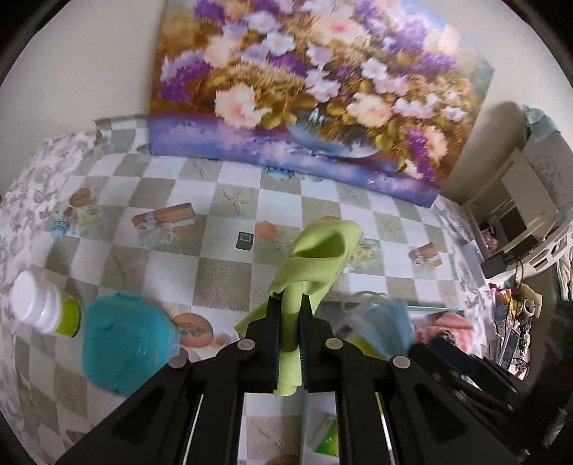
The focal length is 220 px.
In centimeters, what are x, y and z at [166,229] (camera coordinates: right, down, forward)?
(-15.8, -2.2, 26.1)

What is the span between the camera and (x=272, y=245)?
0.942 feet

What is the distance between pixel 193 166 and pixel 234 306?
234 mm

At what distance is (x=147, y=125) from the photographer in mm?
311

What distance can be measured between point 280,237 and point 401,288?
20.3 centimetres

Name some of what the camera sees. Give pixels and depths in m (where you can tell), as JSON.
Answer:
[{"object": "counter", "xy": [222, 282], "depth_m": 0.249}, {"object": "green cloth", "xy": [315, 258]}]

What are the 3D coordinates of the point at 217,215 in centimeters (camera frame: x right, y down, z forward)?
(-9.3, -4.1, 28.8)

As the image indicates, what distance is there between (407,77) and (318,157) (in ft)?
0.718

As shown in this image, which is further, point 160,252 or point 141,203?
point 141,203

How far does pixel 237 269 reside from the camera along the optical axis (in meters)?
0.261

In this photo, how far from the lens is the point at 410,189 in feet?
1.284

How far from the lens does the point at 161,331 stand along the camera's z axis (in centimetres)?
13.6

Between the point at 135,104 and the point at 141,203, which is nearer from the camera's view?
the point at 141,203

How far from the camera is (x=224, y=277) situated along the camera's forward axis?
0.828 feet

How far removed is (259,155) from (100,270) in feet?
0.970

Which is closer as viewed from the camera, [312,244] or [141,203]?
[312,244]

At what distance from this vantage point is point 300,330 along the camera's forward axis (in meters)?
0.091

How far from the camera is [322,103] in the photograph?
0.279m
